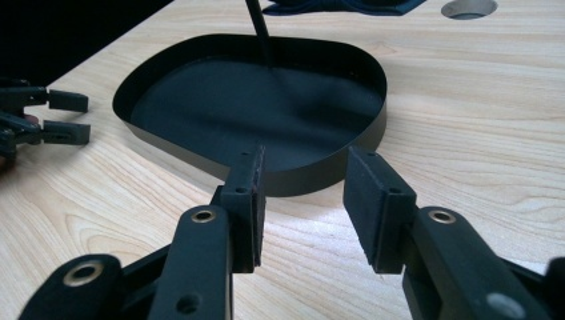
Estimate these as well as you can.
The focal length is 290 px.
[INFO] foreground pick, point <376, 76> vs point <43, 31>: point <376, 76>
[INFO] foreground pick, point <176, 31> vs point <504, 86>: point <504, 86>
[INFO] foreground pick, point <87, 87> vs point <112, 135>: point <112, 135>
[INFO] est. distance point <176, 31> to point <333, 223>: 0.446 meters
[INFO] dist point <376, 76> to point <87, 87>: 0.417 meters
[INFO] range point <43, 31> to point <504, 86>: 1.095 meters
